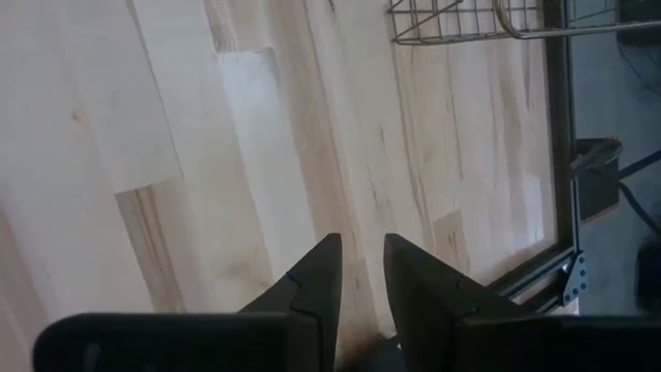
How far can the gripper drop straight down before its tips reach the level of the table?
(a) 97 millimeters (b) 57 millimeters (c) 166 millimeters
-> (c)
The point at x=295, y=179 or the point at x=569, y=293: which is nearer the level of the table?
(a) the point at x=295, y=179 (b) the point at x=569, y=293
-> (a)
